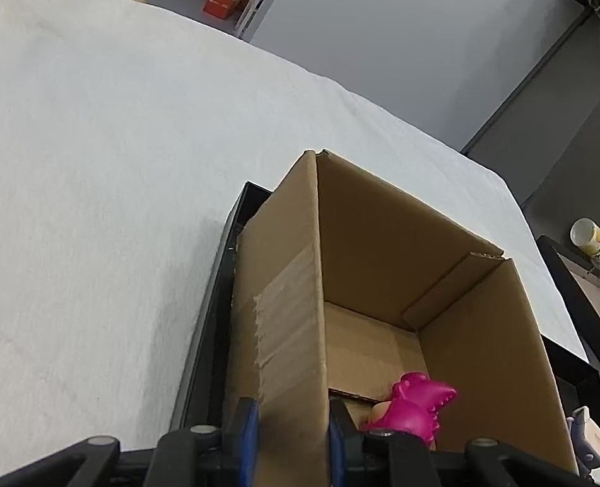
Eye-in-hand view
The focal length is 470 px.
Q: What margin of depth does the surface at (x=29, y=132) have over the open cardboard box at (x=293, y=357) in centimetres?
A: 13.8
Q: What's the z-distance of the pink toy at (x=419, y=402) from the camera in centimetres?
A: 24.3
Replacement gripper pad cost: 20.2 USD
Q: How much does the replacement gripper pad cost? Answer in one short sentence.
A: The replacement gripper pad costs 20.2 USD.
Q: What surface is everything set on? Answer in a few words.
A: A white cloth-covered table
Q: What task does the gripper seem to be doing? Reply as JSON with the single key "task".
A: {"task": "picking a toy out of a box or placing one into it"}
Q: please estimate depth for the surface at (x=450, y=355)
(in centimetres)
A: 29.6
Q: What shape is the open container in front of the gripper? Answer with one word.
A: Rectangular
